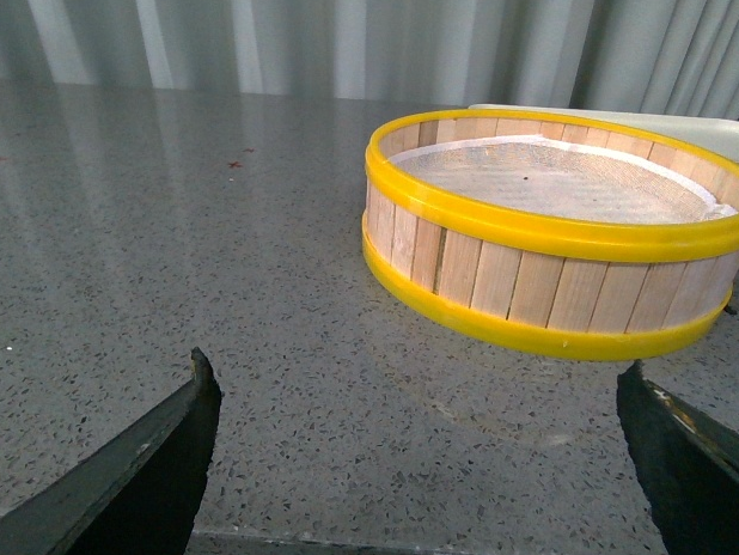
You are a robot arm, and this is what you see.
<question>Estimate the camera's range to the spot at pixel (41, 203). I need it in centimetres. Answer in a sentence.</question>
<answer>The camera is separated from the spot at pixel (41, 203) by 34.7 cm.</answer>
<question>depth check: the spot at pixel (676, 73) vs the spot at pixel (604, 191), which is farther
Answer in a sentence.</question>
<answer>Of the spot at pixel (676, 73) and the spot at pixel (604, 191), the one farther from the camera is the spot at pixel (676, 73).</answer>
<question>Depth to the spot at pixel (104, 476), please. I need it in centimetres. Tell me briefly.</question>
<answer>The spot at pixel (104, 476) sits 6.7 cm from the camera.</answer>
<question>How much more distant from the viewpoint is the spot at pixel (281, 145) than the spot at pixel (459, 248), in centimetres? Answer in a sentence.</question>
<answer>Along the optical axis, the spot at pixel (281, 145) is offset behind the spot at pixel (459, 248) by 28.7 cm.</answer>
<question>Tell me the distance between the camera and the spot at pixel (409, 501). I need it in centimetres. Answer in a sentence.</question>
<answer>The estimated depth of the spot at pixel (409, 501) from the camera is 15.6 cm.</answer>
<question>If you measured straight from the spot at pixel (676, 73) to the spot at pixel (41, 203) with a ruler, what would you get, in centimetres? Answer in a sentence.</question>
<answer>Going straight from the spot at pixel (676, 73) to the spot at pixel (41, 203) covers 79.2 cm.</answer>
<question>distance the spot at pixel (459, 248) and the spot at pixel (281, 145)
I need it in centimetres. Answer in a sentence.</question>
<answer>From the spot at pixel (459, 248) to the spot at pixel (281, 145) it is 34.0 cm.</answer>
